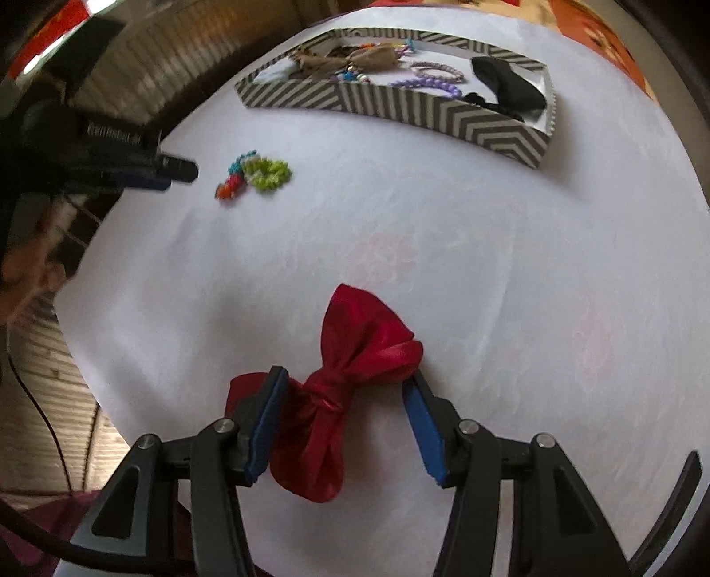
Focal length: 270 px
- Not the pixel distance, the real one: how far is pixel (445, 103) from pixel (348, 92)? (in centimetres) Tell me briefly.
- About 8.6 cm.
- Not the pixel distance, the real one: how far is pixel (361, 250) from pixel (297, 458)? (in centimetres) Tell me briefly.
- About 11.5 cm.
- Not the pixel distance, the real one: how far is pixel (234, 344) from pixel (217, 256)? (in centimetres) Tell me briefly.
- About 6.7 cm.
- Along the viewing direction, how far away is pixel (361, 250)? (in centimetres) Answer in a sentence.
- Its depth is about 15.5 cm.
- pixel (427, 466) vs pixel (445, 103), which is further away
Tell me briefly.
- Looks like pixel (445, 103).
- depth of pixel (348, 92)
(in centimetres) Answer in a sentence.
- The camera is 18.4 cm from pixel (348, 92).
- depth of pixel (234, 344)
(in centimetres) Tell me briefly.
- Roughly 15.1 cm from the viewpoint.
